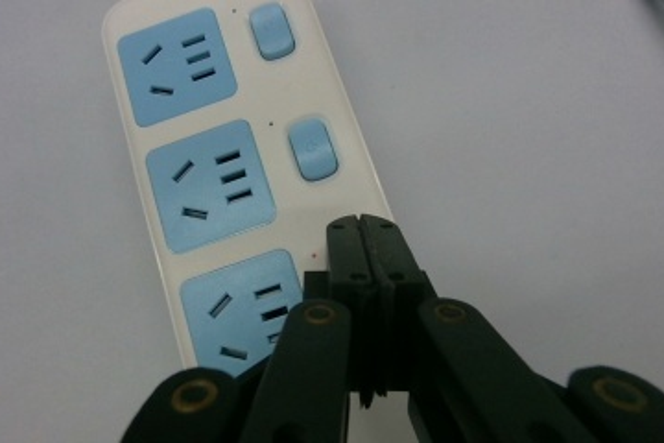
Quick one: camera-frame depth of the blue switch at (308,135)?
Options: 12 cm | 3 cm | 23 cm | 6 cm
12 cm
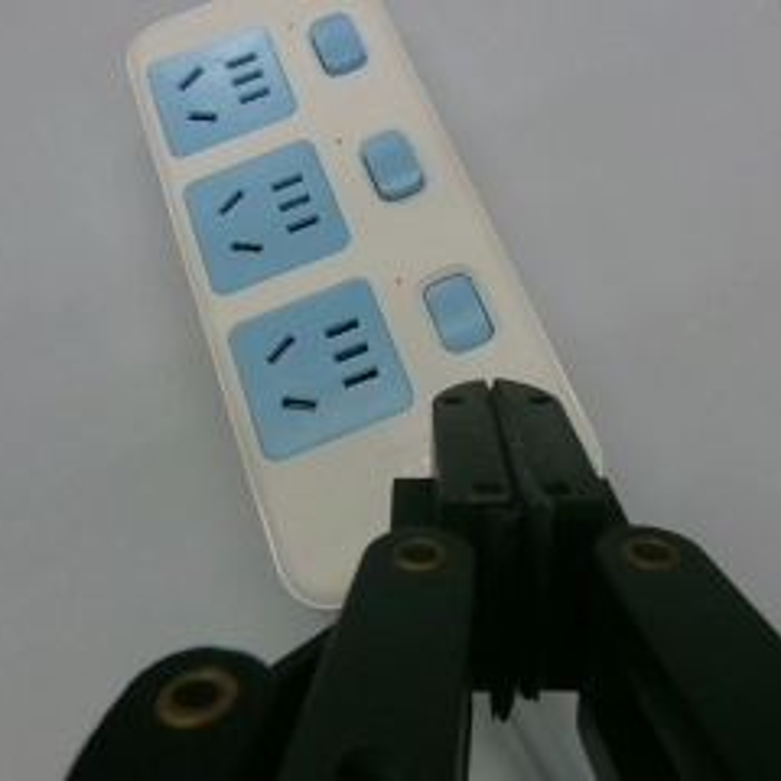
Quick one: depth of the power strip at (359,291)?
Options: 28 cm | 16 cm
16 cm
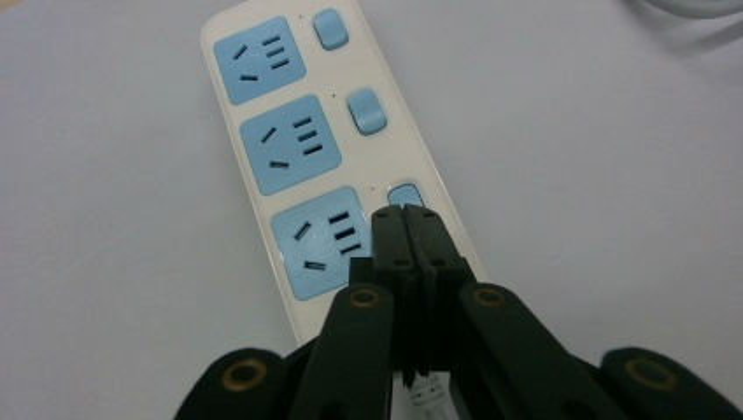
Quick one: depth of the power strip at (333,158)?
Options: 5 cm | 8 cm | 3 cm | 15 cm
15 cm
